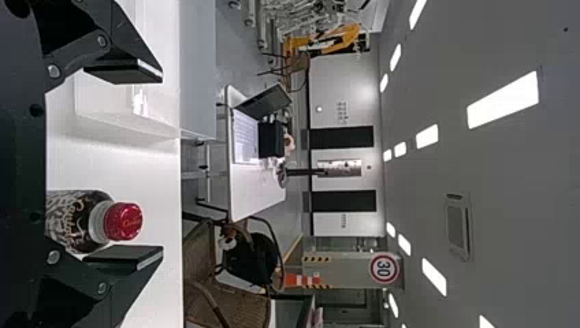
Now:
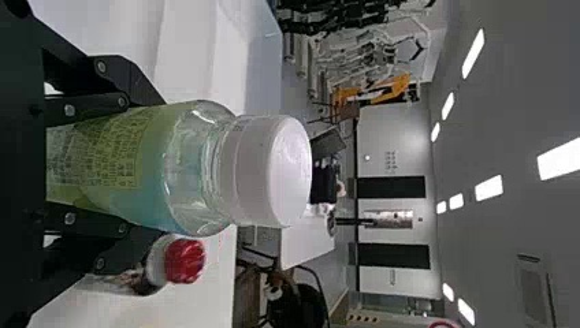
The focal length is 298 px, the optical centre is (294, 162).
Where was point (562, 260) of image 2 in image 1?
[479, 196]
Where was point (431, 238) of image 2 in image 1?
[378, 184]
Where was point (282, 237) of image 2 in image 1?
[231, 191]
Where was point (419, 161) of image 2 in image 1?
[368, 112]
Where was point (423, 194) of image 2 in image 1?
[371, 143]
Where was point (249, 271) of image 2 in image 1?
[203, 225]
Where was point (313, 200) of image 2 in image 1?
[262, 154]
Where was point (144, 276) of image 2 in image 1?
[86, 237]
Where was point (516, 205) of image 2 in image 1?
[448, 151]
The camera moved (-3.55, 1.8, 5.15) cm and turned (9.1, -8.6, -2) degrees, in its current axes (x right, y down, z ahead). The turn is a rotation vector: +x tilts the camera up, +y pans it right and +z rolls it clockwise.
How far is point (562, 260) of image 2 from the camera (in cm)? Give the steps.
In image 1: (479, 196)
Lens distortion: small
Without the rotation = (479, 196) rotated by (-9.1, 8.6, 2) degrees = (554, 261)
Shift in x = 554 - 562 = -8 px, too small to triangulate
Estimated depth ~ 270.8 cm
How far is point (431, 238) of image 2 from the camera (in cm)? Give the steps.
In image 1: (378, 184)
Lens distortion: small
Without the rotation = (378, 184) rotated by (-9.1, 8.6, 2) degrees = (430, 239)
Shift in x = 430 - 431 = -1 px, too small to triangulate
Estimated depth ~ 627.2 cm
